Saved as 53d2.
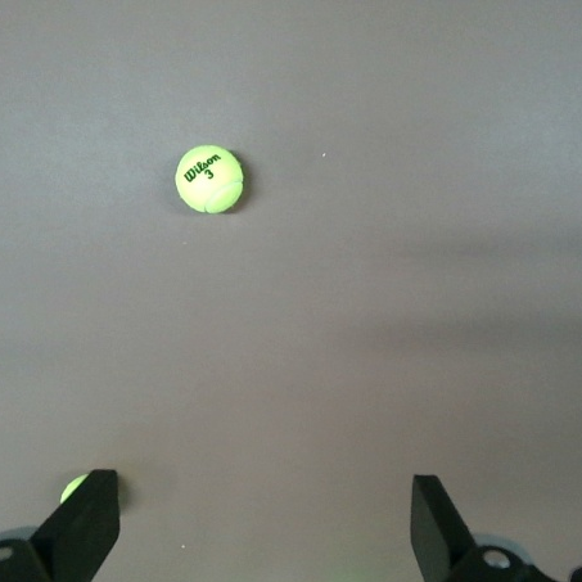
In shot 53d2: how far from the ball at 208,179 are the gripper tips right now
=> 39 centimetres, roughly.
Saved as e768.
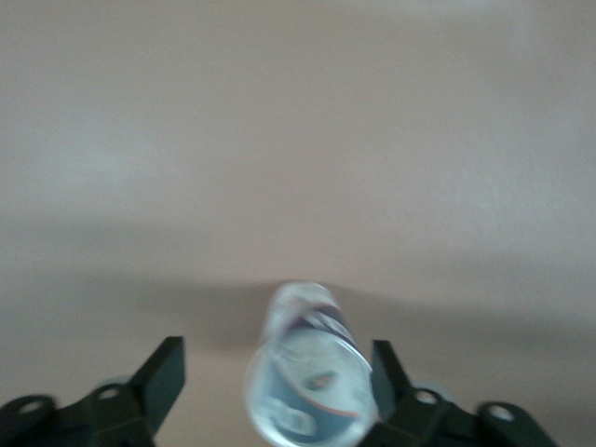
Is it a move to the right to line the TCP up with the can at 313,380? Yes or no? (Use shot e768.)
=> yes
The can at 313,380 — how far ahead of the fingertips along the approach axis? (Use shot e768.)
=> 6 centimetres along the approach axis.
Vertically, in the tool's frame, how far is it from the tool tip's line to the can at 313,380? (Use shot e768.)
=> 4 centimetres down in the wrist view.
